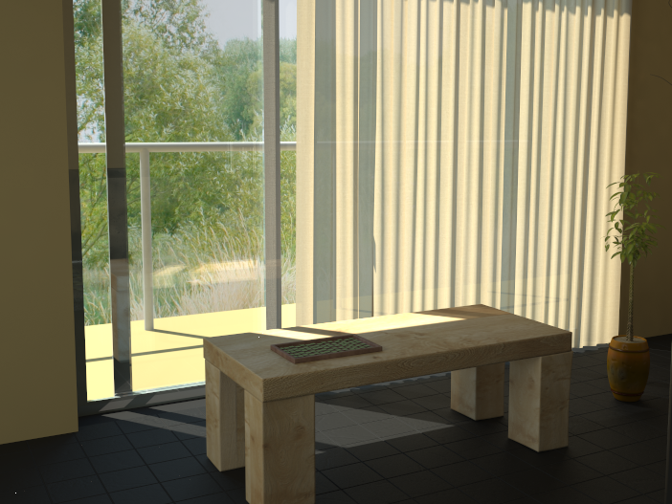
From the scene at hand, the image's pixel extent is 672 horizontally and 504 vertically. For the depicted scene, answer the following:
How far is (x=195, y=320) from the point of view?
11.2 feet

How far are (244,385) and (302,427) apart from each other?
208mm

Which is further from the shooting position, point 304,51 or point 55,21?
point 304,51

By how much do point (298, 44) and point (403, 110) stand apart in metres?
0.52

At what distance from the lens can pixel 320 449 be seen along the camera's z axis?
9.50ft

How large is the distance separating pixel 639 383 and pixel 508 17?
1645mm

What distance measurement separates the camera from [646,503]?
245 centimetres

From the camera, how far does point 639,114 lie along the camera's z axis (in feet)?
13.5

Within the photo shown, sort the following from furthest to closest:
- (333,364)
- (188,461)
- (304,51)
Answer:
1. (304,51)
2. (188,461)
3. (333,364)

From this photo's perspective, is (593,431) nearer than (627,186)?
Yes

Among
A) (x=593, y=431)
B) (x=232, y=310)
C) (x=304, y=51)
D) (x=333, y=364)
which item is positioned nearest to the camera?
(x=333, y=364)

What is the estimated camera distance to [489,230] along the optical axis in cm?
377

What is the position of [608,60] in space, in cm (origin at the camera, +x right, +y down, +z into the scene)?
(129, -90, 392)

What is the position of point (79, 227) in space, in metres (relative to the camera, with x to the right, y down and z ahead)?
(-0.94, -0.09, 3.16)

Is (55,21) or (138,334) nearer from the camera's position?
(55,21)

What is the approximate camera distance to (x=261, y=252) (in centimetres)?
350

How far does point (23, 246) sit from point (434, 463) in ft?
5.09

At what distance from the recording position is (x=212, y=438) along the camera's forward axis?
2.76 metres

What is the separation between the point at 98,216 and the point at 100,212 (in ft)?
0.06

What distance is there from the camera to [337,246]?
3.41 m

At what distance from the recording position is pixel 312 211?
3.34m

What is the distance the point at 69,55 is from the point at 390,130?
1251 millimetres

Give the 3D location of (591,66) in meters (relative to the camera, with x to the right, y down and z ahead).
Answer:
(1.19, -0.87, 3.89)
